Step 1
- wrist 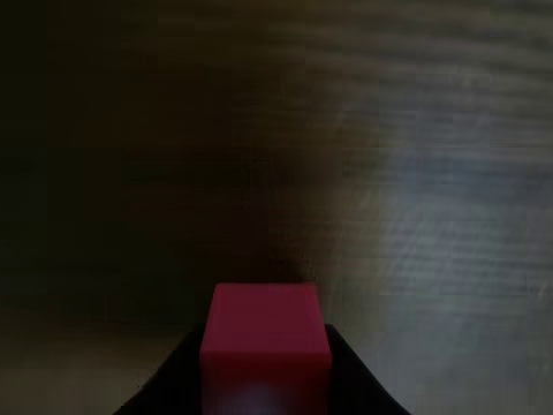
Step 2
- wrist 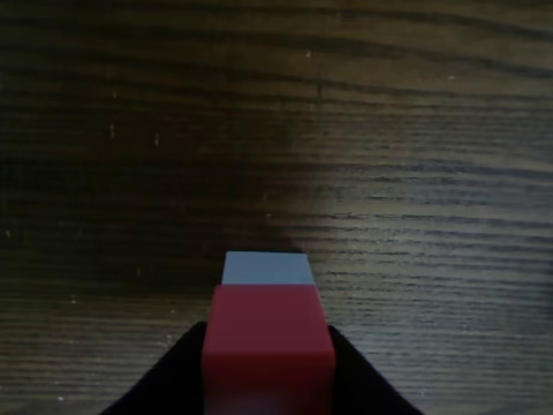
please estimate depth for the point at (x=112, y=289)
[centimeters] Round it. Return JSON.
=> {"estimate_cm": 12}
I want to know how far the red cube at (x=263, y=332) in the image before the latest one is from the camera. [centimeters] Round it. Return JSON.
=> {"estimate_cm": 8}
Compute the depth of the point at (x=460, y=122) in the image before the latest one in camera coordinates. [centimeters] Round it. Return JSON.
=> {"estimate_cm": 9}
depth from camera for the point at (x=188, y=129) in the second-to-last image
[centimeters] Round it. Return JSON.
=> {"estimate_cm": 9}
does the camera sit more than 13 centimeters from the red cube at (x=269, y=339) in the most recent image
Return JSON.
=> {"estimate": false}
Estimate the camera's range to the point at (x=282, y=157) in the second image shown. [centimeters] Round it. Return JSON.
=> {"estimate_cm": 11}
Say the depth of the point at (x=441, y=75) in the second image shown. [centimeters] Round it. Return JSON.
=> {"estimate_cm": 11}
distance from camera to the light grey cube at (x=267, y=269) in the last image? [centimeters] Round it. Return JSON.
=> {"estimate_cm": 11}
